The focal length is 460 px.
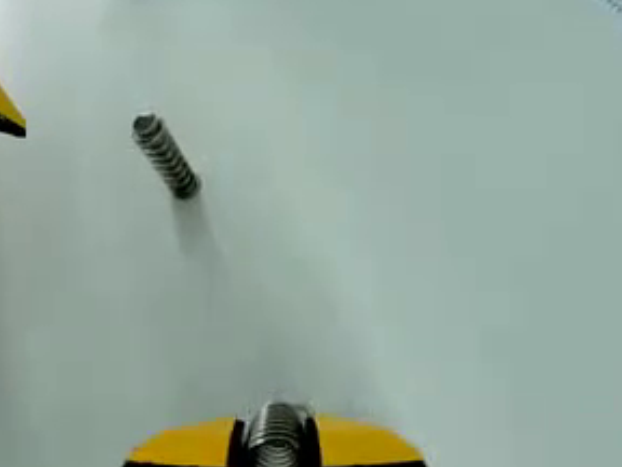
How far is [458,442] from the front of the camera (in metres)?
0.173

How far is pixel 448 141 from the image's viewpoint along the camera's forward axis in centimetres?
23.0

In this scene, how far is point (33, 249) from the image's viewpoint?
0.225 m

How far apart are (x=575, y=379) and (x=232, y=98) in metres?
0.236

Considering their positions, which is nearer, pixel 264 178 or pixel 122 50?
pixel 264 178

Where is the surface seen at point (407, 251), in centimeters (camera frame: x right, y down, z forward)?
(4.5, 0.9, 20.9)

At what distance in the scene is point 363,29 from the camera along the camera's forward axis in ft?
0.879

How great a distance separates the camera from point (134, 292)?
0.211 metres

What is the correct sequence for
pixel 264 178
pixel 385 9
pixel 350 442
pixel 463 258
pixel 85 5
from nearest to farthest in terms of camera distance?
pixel 350 442 < pixel 463 258 < pixel 264 178 < pixel 385 9 < pixel 85 5

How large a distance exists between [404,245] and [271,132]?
9.4 centimetres

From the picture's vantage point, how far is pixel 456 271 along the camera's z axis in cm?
20.3

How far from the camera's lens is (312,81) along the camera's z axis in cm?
25.3

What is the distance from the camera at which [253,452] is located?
9.6cm

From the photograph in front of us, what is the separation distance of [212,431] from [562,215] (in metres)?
0.197

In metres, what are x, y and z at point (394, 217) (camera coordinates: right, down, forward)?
(0.040, -0.008, 0.216)

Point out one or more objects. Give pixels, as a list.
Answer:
- small coiled steel spring [271, 459]

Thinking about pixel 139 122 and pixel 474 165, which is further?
pixel 474 165

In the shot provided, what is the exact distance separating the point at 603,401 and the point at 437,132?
16.2 cm
